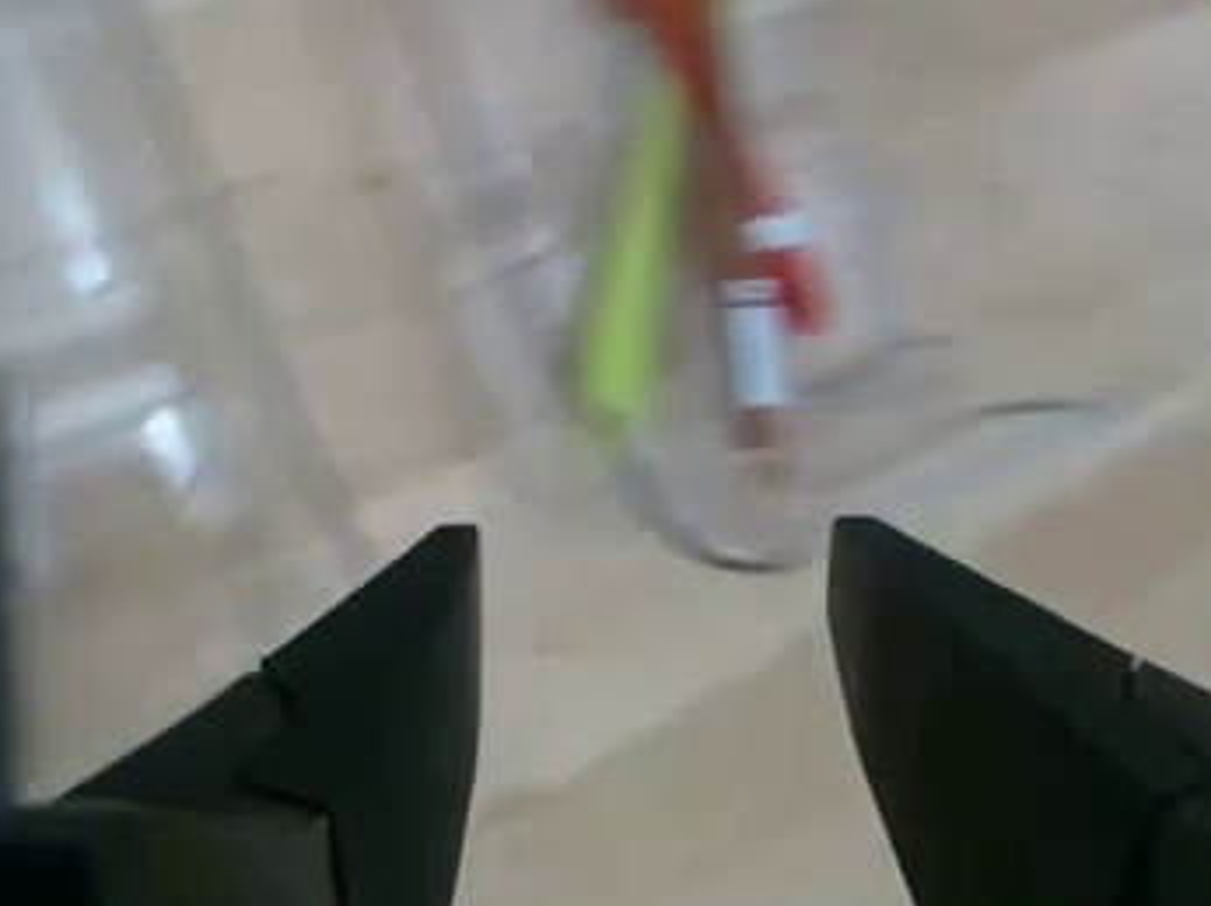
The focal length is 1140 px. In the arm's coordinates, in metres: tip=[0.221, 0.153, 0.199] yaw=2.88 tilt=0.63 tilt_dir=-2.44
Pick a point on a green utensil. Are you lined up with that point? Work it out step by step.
Green utensil: pixel (631, 295)
Spot straight below the gripper: (283, 548)
Offset right in the picture ≈ 0.095 m
Offset up in the picture ≈ 0.072 m
Picture right, in the arm's axes = (cos(yaw), sin(yaw)) = (cos(2.88), sin(2.88)) = (-0.966, 0.259)
Picture up, in the arm's axes = (-sin(yaw), cos(yaw)) = (-0.259, -0.966)
Move = offset right · picture right + offset up · picture up = 0.095 · (-0.966, 0.259) + 0.072 · (-0.259, -0.966) = (-0.110, -0.045) m
New position = tip + move = (0.221, 0.153) + (-0.110, -0.045) = (0.111, 0.108) m
Distance to move = √((-0.110)² + (-0.045)²) = 0.119 m
Lined up (within 0.02 m)? 0.119 ≥ 0.02, so no
